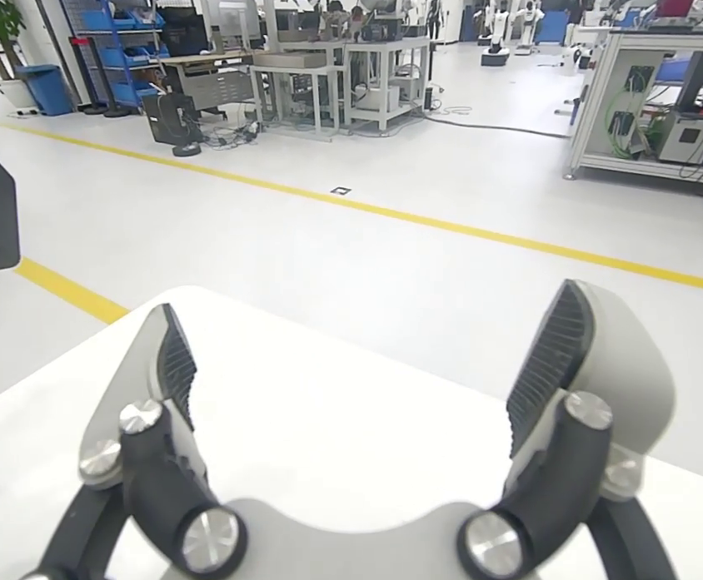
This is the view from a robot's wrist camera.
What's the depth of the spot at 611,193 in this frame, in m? Roughly 2.540 m
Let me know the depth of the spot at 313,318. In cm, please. Roughly 160.7 cm
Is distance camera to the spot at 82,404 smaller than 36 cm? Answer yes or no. No
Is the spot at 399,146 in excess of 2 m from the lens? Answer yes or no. Yes
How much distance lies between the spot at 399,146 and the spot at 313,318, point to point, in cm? Roughly 250.4 cm
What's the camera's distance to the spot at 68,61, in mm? Roughly 4212 mm
